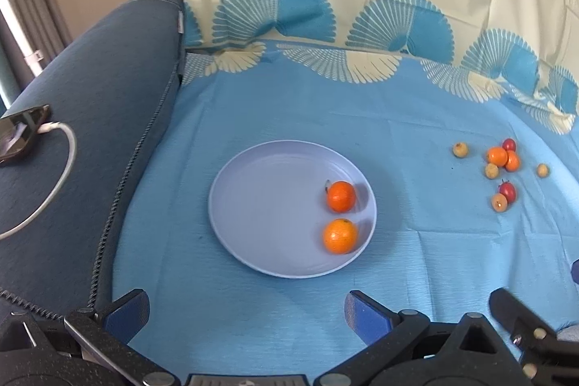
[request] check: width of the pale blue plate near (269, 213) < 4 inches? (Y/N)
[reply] N
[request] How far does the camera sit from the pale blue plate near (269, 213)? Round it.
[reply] Approximately 14 inches
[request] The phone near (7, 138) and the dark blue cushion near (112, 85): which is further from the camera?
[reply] The dark blue cushion
